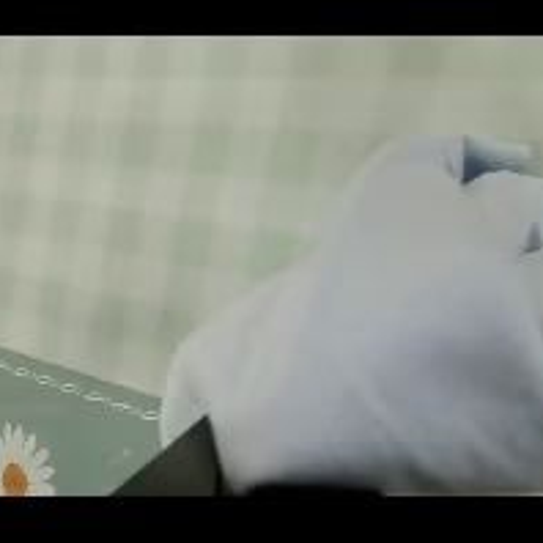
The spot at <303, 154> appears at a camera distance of 0.49 m.
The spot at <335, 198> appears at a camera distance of 0.48 m.
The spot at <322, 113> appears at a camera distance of 0.49 m.
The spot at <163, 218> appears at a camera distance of 0.56 m.
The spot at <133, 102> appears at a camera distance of 0.58 m.
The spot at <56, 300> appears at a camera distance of 0.63 m.
